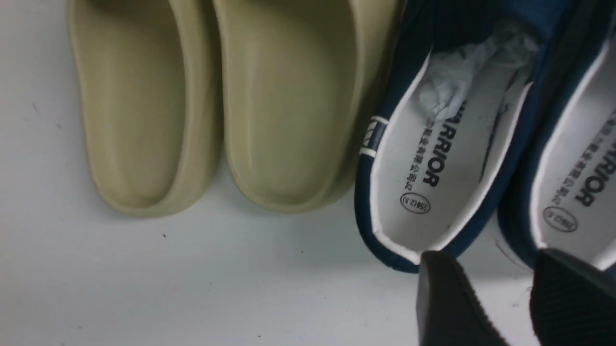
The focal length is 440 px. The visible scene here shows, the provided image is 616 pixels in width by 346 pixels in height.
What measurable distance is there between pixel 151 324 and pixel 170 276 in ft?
0.123

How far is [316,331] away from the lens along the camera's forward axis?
28.0cm

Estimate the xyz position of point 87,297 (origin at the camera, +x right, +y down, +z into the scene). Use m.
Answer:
(-0.165, 0.090, 0.328)

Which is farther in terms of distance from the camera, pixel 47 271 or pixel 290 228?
pixel 47 271

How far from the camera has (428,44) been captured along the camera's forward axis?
0.700 feet

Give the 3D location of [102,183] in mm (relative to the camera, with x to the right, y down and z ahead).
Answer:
(-137, 4, 293)

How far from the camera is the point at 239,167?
0.869ft

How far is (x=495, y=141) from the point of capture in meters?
0.202

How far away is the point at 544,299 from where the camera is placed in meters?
0.106

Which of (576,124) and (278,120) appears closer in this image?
(576,124)

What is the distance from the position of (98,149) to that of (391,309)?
0.219 m

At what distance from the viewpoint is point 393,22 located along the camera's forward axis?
260 mm

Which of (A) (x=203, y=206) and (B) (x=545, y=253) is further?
(A) (x=203, y=206)

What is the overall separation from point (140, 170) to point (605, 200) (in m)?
0.274

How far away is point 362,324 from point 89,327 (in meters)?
0.205

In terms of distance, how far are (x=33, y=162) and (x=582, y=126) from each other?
380mm

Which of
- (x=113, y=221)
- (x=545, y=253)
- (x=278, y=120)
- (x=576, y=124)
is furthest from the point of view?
(x=113, y=221)

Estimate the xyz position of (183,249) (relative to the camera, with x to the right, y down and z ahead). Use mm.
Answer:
(-88, 51, 308)

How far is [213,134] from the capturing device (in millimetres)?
290

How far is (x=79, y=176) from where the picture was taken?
33.5 centimetres

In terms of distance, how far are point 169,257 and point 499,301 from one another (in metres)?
0.217

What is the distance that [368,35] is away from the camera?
24.4 centimetres

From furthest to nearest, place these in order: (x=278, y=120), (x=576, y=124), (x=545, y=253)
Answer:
(x=278, y=120), (x=576, y=124), (x=545, y=253)
